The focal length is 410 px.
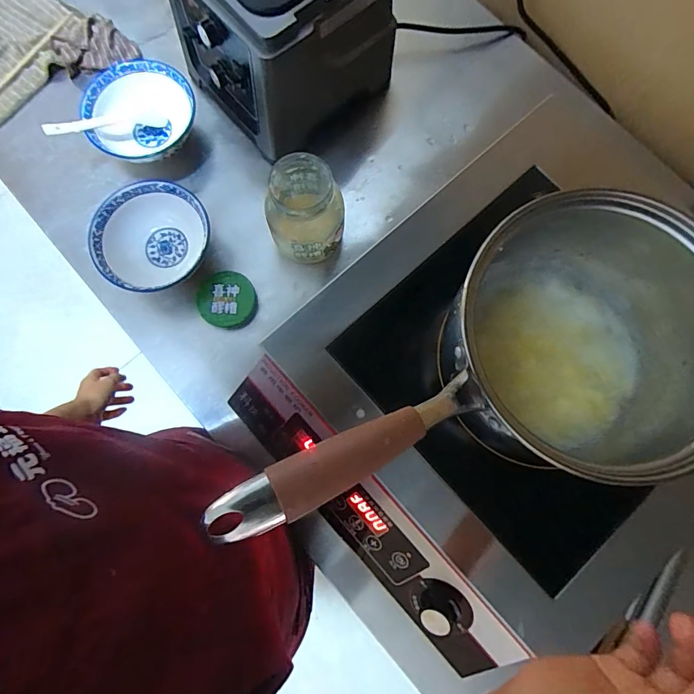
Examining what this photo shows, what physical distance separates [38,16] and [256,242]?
528 millimetres

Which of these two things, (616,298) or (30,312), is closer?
(616,298)

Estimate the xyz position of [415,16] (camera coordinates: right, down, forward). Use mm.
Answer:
(110, -528, 662)

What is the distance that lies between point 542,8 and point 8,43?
85.0 centimetres

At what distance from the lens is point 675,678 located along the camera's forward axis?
0.236m

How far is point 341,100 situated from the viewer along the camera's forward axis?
2.009 ft

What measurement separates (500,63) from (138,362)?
4.010 ft

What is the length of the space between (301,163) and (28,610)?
0.479 meters

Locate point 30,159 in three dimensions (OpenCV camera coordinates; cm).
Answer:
(-48.7, -28.9, 63.6)

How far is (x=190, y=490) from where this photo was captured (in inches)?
11.93

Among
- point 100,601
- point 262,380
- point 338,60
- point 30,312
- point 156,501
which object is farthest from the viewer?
point 30,312

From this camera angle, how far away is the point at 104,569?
213 millimetres

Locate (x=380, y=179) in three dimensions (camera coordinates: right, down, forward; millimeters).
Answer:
(52, -262, 647)

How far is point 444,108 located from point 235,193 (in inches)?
14.50

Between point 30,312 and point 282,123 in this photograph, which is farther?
point 30,312

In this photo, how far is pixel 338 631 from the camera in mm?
1213

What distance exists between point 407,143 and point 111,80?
1.458 ft

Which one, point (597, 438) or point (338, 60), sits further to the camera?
point (338, 60)

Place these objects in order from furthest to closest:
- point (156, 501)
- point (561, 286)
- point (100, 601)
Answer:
point (561, 286)
point (156, 501)
point (100, 601)

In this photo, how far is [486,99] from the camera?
65.0 cm

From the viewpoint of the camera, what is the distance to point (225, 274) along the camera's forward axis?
59.2 cm

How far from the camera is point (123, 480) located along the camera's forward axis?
0.267 metres

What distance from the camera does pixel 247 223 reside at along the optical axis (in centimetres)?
61.8
